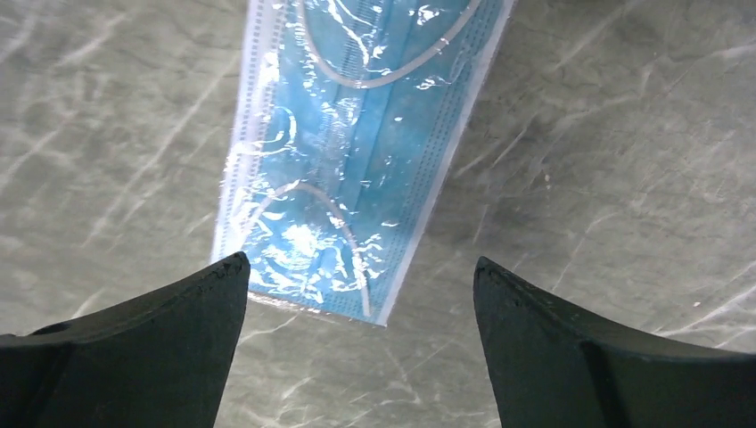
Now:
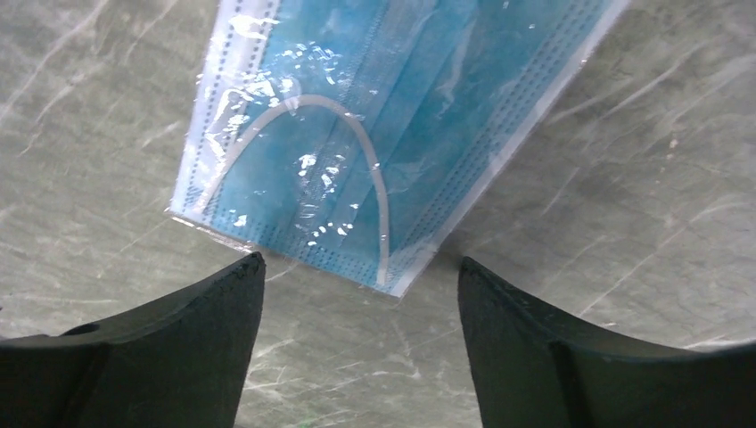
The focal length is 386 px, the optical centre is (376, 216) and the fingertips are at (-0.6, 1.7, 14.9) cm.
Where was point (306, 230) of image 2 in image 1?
[305, 279]
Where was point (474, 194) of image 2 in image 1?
[418, 235]
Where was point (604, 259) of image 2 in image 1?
[534, 272]
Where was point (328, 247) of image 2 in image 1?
[323, 290]
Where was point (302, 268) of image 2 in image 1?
[307, 311]
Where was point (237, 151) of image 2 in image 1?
[250, 227]
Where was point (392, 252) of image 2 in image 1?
[370, 288]
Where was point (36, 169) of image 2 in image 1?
[118, 260]
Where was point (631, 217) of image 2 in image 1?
[540, 235]
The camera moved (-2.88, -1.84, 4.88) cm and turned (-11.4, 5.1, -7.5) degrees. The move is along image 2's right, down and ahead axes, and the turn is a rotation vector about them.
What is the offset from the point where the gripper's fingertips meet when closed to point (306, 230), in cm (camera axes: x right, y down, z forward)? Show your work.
Match in image 1: (305, 279)
Lens distortion: small
Corrected for the turn = (305, 279) rotated by (11.4, -5.1, 7.5) degrees = (267, 190)
Disparity in y = 190 - 230 = -40 px
Pixels from centre = 190 - 216 = -26 px
Depth = (focal length × move down - pixels from centre × move ahead) / disparity = (386 × (-1.84) - (-26) × 4.88) / (-40) = (-710.24 - (-126.88)) / (-40) = -583.36 / (-40) = 14.6 cm
Right of the camera = (x - centre x) × depth / focal length = (306 - 376) × 14.6 / 386 = -2.6 cm
Down from the camera = (y - centre y) × depth / focal length = (230 - 216) × 14.6 / 386 = 0.5 cm
From the fingertips = (right, down, depth) - fingertips = (-2.6, 0.5, 14.6) - (-0.6, 1.7, 14.9) = (-2.0, -1.2, -0.3) cm
Is that point where the fingertips would close? maybe
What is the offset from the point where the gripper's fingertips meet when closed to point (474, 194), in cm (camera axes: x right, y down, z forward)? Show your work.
Match in image 1: (418, 235)
Lens distortion: small
Corrected for the turn = (418, 235) rotated by (11.4, -5.1, 7.5) degrees = (386, 161)
Disparity in x = 386 - 474 = -88 px
Pixels from centre = 386 - 376 = 10 px
Depth = (focal length × move right - pixels from centre × move ahead) / disparity = (386 × (-2.88) - 10 × 4.88) / (-88) = (-1111.68 - 48.8) / (-88) = -1160.48 / (-88) = 13.2 cm
Right of the camera = (x - centre x) × depth / focal length = (474 - 376) × 13.2 / 386 = 3.4 cm
Down from the camera = (y - centre y) × depth / focal length = (194 - 216) × 13.2 / 386 = -0.8 cm
From the fingertips = (right, down, depth) - fingertips = (3.4, -0.8, 13.2) - (-0.6, 1.7, 14.9) = (4.0, -2.5, -1.7) cm
Is that point where the fingertips would close? no
